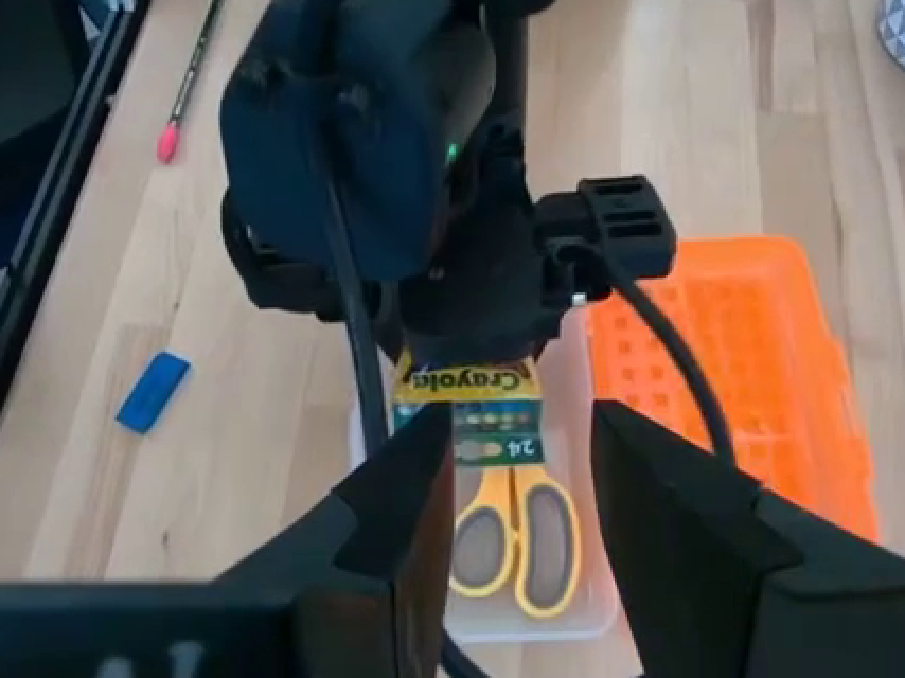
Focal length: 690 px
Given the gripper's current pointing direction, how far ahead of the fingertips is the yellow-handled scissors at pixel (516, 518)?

218 mm.

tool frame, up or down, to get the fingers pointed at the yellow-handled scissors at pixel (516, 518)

Down.

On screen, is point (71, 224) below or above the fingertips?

Above.

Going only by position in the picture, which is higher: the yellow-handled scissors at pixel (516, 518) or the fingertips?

The fingertips.

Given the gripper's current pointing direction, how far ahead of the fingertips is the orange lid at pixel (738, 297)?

303 mm.

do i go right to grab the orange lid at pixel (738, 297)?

Yes.

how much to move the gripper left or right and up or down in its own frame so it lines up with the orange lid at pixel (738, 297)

Right by 161 mm, down by 81 mm.

